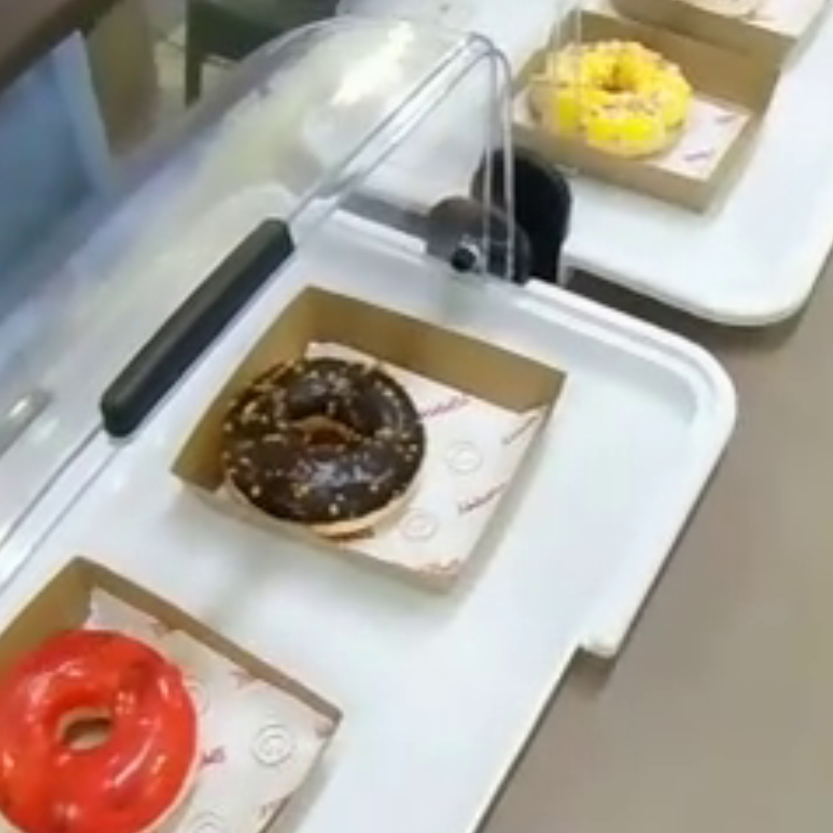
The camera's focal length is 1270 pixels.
What's the range from the camera to the yellow donut @ 617,96? Give it in m. Reply in plain English. The distance between the lens and the yellow donut @ 617,96 is 0.717 metres.
Range to the chocolate donut @ 320,435? Give it in m. Reply in plain English. The chocolate donut @ 320,435 lies at roughly 0.565 metres from the camera.
Can you estimate how wide the chocolate donut @ 320,435 actually is? Give it in m. Reply in plain English. Side to side, the width of the chocolate donut @ 320,435 is about 0.088 metres.
